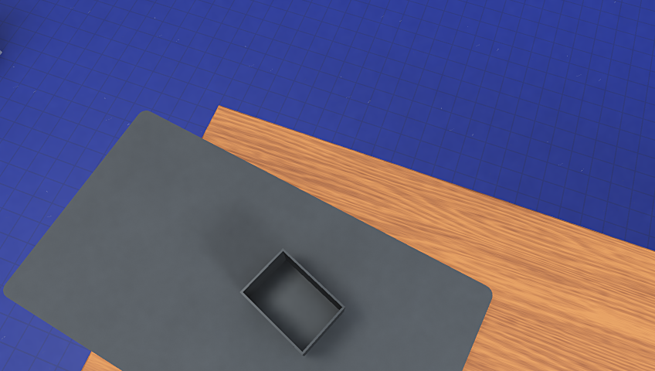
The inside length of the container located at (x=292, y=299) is 0.073 m.
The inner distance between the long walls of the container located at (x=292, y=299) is 0.050 m.
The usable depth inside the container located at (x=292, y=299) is 0.037 m.
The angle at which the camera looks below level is 69°.
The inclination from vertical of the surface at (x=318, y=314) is 90°.
